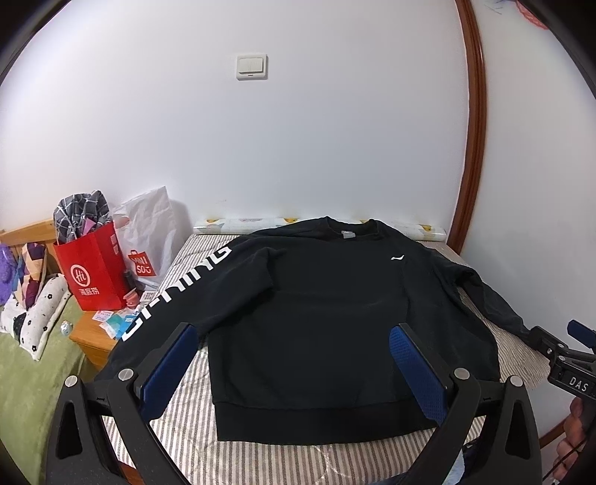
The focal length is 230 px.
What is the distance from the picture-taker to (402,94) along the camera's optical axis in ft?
1.757

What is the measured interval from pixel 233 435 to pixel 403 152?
831 millimetres

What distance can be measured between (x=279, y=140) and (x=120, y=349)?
2.139ft

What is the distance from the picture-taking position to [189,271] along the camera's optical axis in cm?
52.1

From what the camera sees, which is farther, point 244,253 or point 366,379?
point 244,253

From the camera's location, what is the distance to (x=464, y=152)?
2.057 feet

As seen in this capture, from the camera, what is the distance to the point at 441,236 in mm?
731

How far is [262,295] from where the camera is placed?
1.444 ft

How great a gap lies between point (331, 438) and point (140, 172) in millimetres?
852

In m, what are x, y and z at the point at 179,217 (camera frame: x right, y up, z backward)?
(-0.385, 0.139, -0.697)

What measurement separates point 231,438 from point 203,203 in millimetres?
657

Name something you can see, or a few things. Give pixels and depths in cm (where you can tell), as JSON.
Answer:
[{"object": "wooden nightstand", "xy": [94, 339]}, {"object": "red bag", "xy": [94, 268]}, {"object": "striped bench", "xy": [260, 458]}, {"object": "white bag", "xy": [148, 231], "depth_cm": 57.7}]

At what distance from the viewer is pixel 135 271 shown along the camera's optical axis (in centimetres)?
62.7

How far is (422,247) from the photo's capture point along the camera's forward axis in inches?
25.58

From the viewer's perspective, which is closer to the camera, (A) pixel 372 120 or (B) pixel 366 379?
(B) pixel 366 379

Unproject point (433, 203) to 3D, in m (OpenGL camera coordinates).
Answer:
(0.526, 0.206, -0.731)

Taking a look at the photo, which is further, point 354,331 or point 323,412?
point 354,331

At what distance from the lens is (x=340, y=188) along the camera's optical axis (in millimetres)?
691
